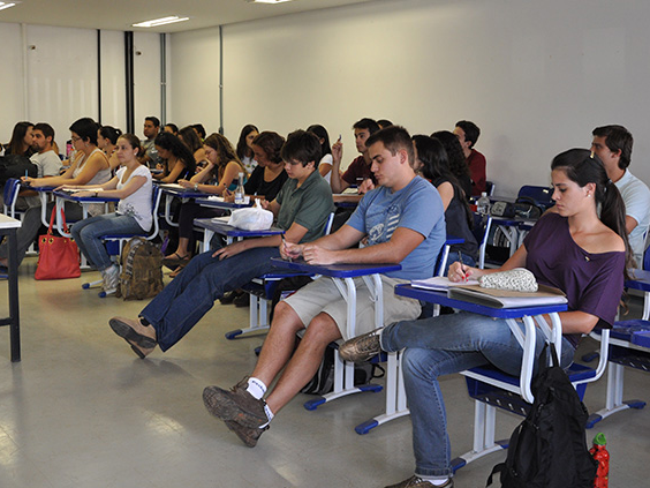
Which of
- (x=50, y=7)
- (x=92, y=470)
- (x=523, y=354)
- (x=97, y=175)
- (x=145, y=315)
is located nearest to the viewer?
(x=523, y=354)

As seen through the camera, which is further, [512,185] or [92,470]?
[512,185]

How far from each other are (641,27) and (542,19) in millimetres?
981

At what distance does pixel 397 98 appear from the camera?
8.51m

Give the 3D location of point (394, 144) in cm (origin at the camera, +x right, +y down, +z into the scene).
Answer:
(30, -43, 332)

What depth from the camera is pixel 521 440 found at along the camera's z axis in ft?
7.21

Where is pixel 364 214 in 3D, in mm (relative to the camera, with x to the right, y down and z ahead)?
(184, -139, 3520)

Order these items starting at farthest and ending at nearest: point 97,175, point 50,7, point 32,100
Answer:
point 32,100 → point 50,7 → point 97,175

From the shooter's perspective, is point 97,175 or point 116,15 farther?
point 116,15

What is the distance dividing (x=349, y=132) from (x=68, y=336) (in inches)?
207

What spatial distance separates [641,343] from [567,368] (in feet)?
1.17

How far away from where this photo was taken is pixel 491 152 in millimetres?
7508

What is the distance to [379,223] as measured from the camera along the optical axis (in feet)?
11.2

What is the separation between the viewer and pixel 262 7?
9406mm

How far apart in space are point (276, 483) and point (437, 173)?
2116 millimetres

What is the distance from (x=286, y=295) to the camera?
3.84m

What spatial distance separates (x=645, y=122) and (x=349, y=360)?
439 cm

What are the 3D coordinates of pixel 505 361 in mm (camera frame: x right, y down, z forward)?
(588, 383, 2477)

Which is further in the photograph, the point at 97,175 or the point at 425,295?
the point at 97,175

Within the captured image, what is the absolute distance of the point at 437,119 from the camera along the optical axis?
800cm

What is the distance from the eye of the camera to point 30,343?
4.46m

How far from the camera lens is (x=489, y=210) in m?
6.04

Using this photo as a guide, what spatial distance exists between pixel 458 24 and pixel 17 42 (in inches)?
285
